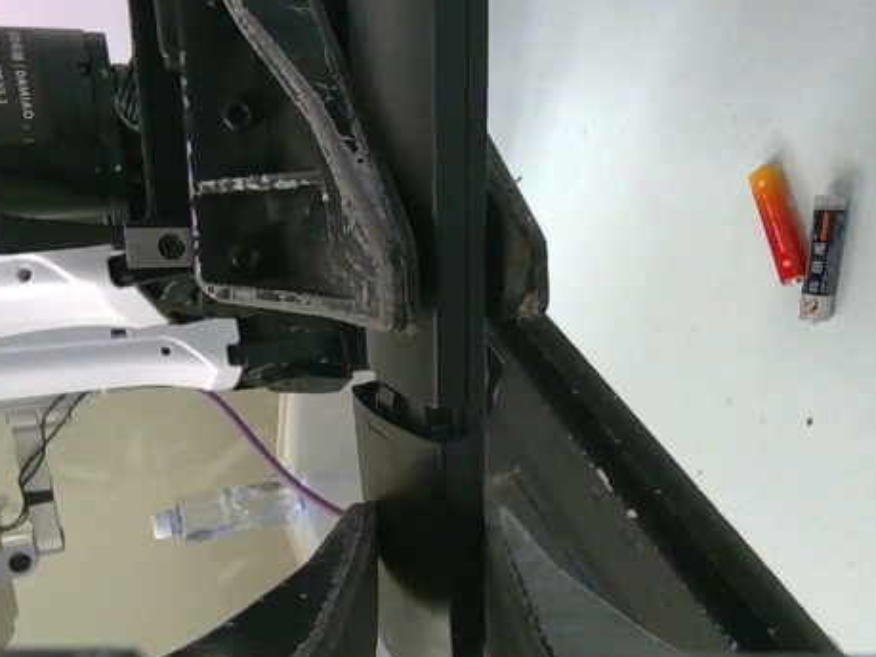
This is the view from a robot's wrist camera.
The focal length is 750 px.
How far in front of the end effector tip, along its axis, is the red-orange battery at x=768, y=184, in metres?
About 0.155 m.

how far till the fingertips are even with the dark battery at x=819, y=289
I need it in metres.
About 0.116 m.

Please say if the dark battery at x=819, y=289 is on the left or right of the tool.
Right.

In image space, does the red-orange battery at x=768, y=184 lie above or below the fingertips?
Above.

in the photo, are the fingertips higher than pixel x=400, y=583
Yes.

